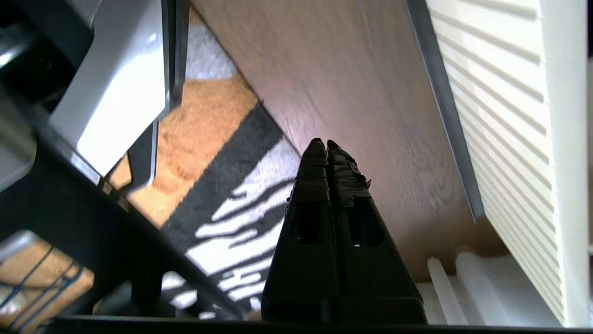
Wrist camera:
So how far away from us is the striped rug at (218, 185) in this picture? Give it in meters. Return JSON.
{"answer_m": 0.684}

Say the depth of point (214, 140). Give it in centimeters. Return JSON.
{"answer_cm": 62.0}

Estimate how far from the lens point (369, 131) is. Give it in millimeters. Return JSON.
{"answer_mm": 618}

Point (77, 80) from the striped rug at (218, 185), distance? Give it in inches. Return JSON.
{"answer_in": 16.1}

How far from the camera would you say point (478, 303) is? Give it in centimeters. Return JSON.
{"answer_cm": 75.8}

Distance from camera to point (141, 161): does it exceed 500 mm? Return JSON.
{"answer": false}

